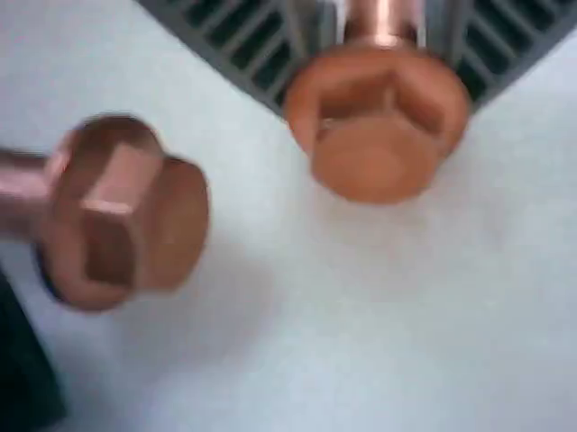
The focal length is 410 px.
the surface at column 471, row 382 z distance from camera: 170 millimetres
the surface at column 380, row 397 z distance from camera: 178 millimetres
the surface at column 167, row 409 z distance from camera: 185 millimetres
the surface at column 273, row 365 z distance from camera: 159 millimetres
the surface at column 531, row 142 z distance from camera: 95 millimetres
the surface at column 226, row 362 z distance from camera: 158 millimetres
